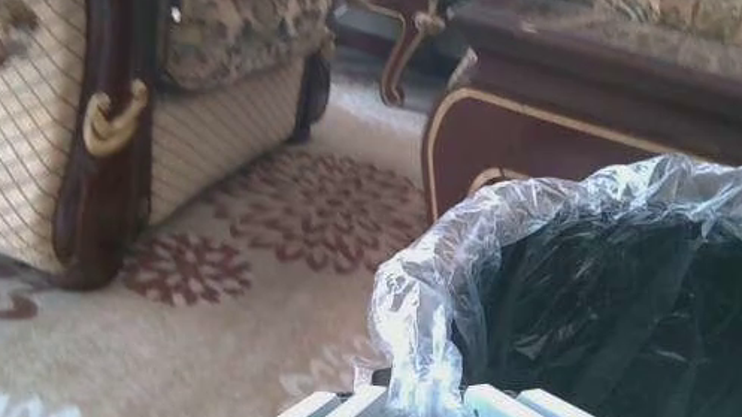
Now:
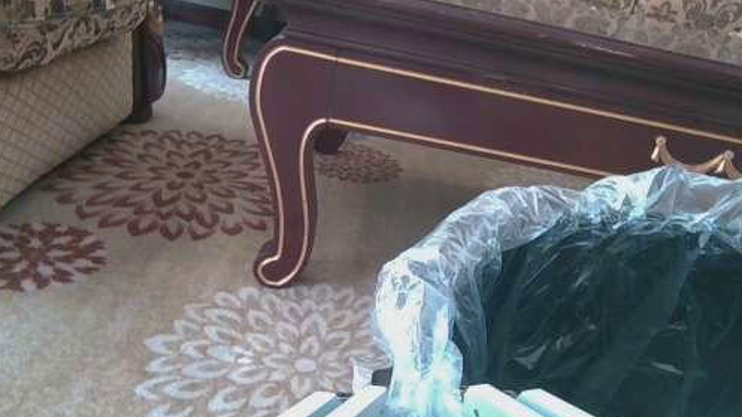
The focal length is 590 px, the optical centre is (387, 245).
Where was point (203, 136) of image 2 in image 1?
[355, 164]
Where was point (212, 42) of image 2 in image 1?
[371, 68]
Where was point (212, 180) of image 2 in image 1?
[361, 211]
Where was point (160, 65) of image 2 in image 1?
[324, 89]
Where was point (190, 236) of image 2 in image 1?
[334, 269]
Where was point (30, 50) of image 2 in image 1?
[216, 70]
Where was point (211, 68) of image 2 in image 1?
[368, 94]
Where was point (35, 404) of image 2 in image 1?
out of view
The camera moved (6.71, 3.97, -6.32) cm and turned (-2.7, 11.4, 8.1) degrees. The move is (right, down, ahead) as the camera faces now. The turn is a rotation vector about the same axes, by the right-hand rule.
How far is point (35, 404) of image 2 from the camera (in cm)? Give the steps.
Match in image 1: out of view, so can't triangulate
Depth ≈ 70.3 cm
